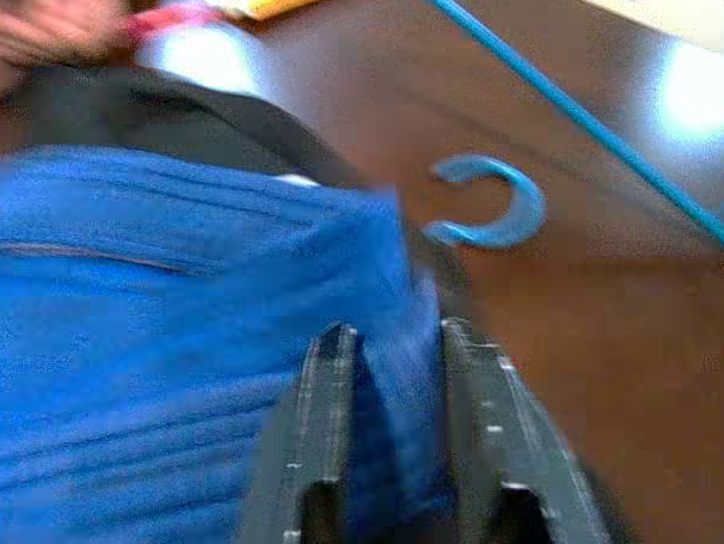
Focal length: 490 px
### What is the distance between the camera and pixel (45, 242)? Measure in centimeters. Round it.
13 centimeters

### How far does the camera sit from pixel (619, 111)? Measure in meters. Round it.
0.29 meters

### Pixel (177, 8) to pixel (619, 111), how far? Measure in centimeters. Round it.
35 centimeters

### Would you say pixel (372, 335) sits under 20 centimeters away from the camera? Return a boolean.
True

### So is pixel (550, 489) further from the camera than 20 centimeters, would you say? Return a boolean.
False

